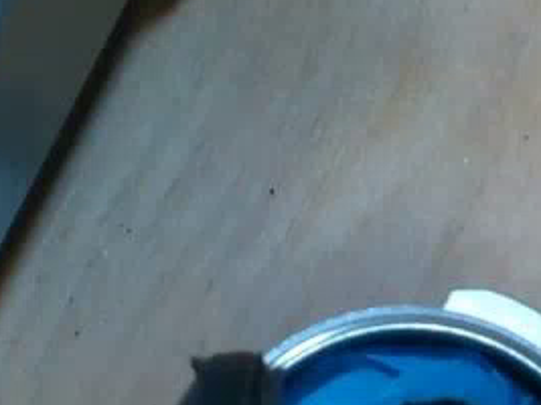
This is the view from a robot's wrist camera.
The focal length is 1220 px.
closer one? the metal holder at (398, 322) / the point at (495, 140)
the metal holder at (398, 322)
